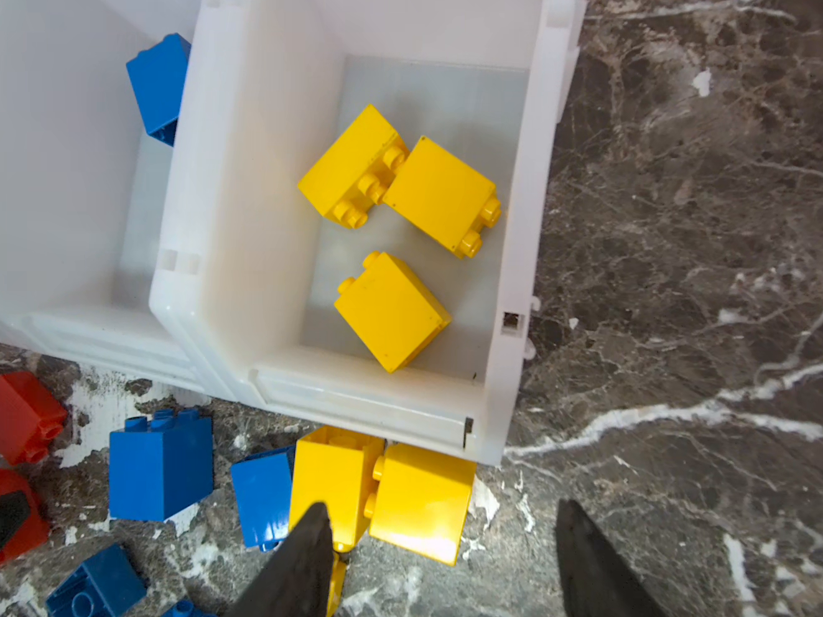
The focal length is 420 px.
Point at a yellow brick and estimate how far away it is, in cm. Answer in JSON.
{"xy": [442, 196], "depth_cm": 17.7}
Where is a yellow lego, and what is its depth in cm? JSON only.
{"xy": [389, 308], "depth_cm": 17.9}
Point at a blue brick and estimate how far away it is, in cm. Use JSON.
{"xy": [156, 69], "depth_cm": 20.5}
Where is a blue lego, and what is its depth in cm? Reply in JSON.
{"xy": [102, 588], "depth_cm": 21.2}
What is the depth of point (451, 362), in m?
0.205
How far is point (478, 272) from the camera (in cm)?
20.5
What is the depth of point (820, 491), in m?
0.177
